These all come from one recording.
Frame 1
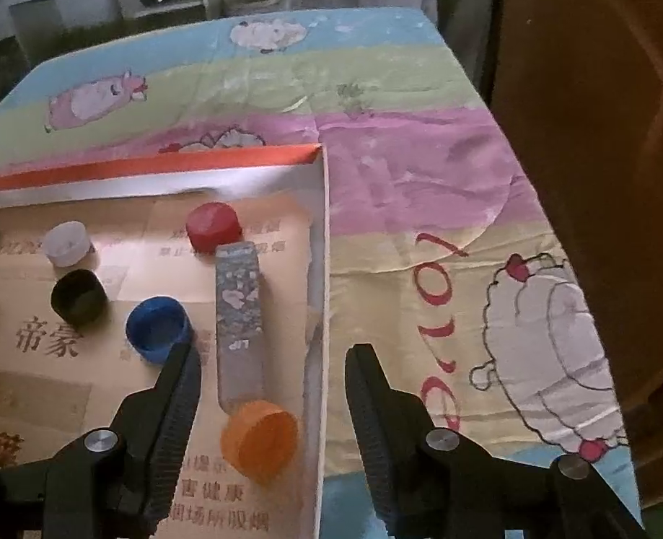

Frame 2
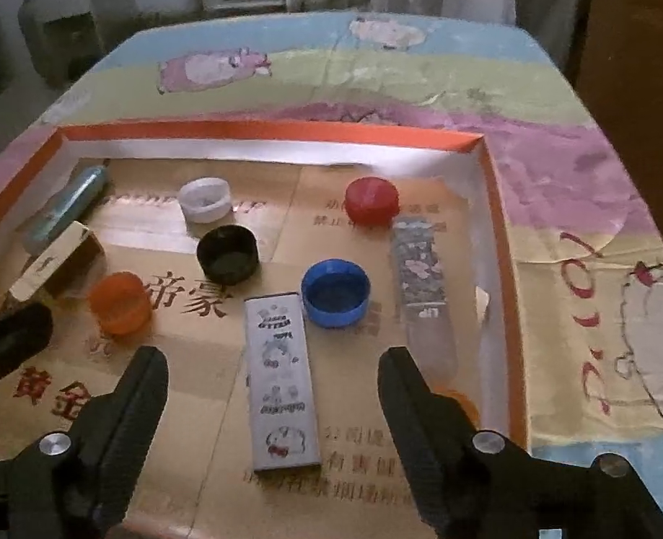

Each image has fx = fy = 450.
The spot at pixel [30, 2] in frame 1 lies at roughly 1291 mm from the camera.
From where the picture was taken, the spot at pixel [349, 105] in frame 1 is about 335 mm away.
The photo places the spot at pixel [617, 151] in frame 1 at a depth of 515 mm.
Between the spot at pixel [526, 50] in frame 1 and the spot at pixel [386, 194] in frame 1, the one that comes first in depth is the spot at pixel [386, 194] in frame 1.
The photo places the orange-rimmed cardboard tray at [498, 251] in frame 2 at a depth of 203 mm.
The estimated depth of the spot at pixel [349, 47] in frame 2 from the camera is 417 mm.
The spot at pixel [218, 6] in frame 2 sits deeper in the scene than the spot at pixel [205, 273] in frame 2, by 1250 mm.
